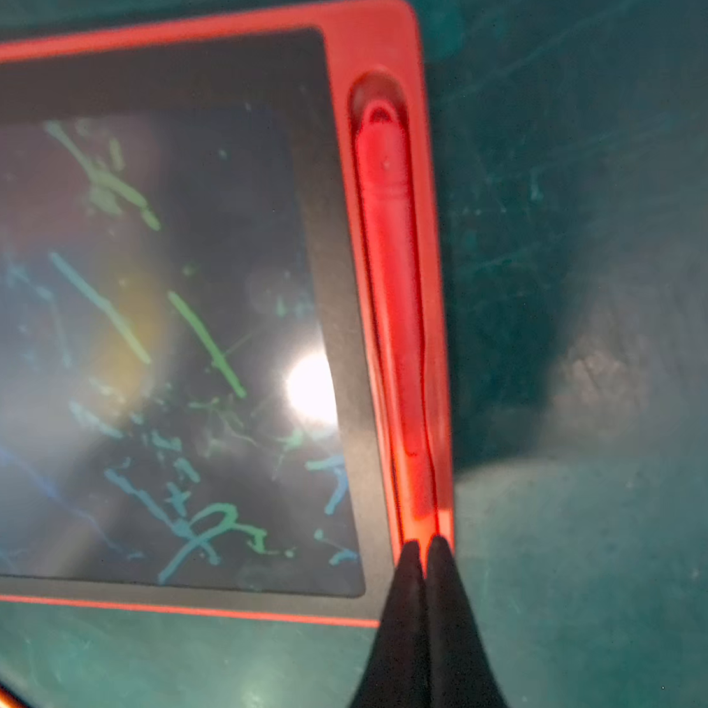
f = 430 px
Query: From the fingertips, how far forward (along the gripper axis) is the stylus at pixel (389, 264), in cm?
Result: 1.3 cm
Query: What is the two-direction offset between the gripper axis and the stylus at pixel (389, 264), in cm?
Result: left by 0.6 cm, up by 6.2 cm
